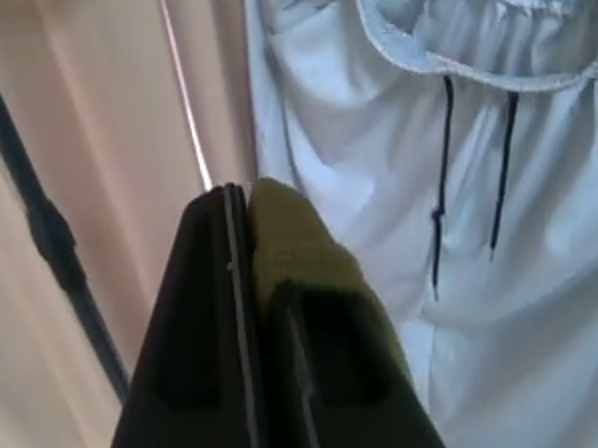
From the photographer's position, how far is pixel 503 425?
2.167 ft

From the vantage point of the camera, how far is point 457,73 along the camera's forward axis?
410 millimetres

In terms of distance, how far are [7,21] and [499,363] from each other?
524 mm

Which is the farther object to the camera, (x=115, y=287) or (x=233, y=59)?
(x=115, y=287)

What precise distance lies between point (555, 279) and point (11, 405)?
73.8 centimetres

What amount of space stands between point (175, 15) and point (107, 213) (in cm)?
24.9

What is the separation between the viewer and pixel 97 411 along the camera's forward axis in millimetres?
945

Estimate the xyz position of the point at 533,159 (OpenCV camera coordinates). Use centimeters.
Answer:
(14.0, -4.0, 42.5)

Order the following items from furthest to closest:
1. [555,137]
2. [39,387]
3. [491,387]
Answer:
[39,387] → [491,387] → [555,137]

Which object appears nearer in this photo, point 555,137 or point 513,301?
point 555,137

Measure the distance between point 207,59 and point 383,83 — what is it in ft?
0.596

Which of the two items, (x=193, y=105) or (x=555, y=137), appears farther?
(x=193, y=105)

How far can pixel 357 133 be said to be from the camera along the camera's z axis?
52.7 centimetres

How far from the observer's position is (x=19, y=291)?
721 mm

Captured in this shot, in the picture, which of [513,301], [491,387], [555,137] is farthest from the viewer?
[491,387]

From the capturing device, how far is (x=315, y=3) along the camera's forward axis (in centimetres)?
46.6

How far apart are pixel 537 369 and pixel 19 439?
2.421 ft

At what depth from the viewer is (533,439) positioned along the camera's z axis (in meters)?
0.639

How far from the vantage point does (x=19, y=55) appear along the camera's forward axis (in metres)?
0.549

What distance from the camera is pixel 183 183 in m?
0.675

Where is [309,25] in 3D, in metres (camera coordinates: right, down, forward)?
(0.005, -0.145, 0.481)

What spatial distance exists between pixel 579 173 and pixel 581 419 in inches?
10.15

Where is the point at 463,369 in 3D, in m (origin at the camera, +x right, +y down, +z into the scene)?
(0.154, 0.140, 0.652)
